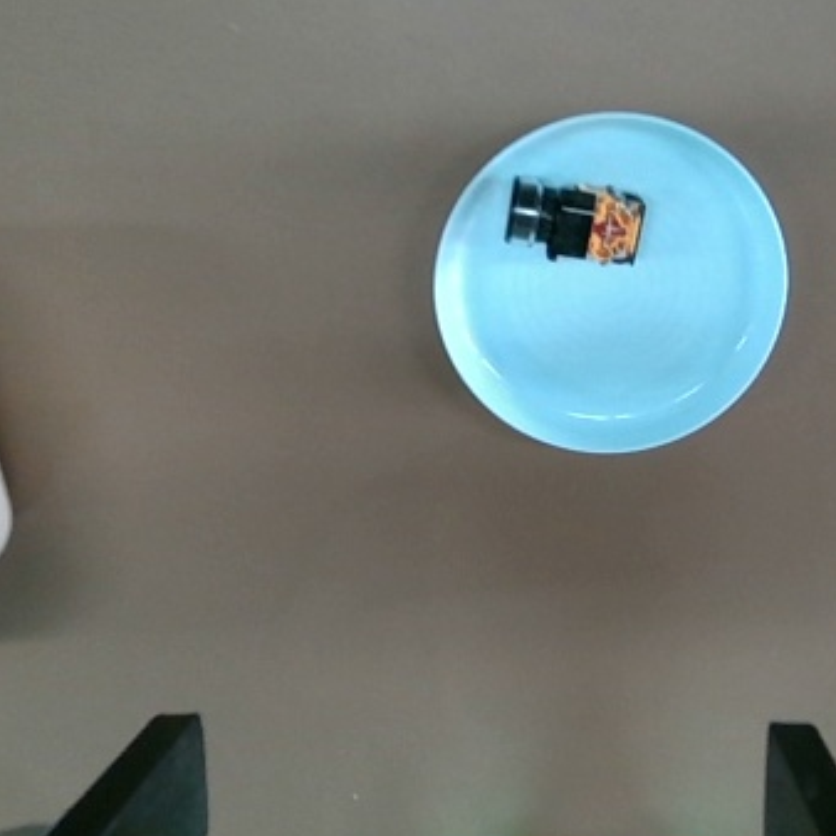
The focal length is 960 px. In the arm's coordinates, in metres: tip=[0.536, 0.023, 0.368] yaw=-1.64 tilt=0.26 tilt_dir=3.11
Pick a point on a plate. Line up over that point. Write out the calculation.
Plate: at (627, 347)
Going straight down, the gripper lands at: (521, 254)
Error right in the image ≈ 0.057 m
Error up in the image ≈ -0.054 m
Image right, in the arm's axes = (cos(yaw), sin(yaw)) = (cos(-1.64), sin(-1.64)) = (-0.069, -0.998)
Image up, in the arm's axes = (-sin(yaw), cos(yaw)) = (0.998, -0.069)
Move = error right * image right + error up * image up = 0.057 * (-0.069, -0.998) + (-0.054) * (0.998, -0.069) = (-0.058, -0.053) m
Target = tip + move = (0.536, 0.023) + (-0.058, -0.053) = (0.478, -0.030) m
Distance to move = sqrt((-0.058)^2 + (-0.053)^2) = 0.079 m
Lined up to begin with (within 0.02 m)? 0.079 >= 0.02, so no
